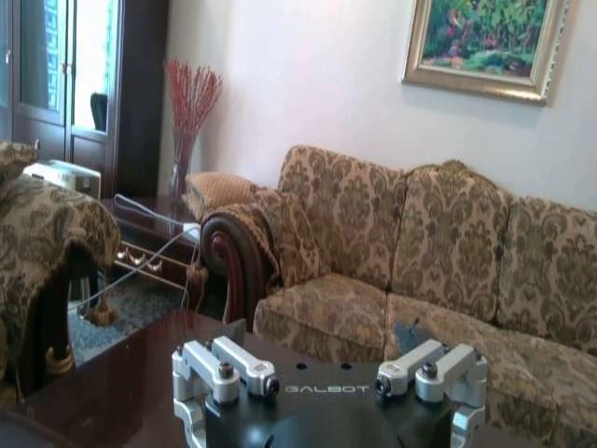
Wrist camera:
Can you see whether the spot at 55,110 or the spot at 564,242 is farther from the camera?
The spot at 55,110.
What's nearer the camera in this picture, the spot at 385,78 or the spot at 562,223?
The spot at 562,223.
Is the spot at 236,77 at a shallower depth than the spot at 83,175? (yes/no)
No.
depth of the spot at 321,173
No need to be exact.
About 6ft.
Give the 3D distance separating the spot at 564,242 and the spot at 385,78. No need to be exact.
About 4ft.
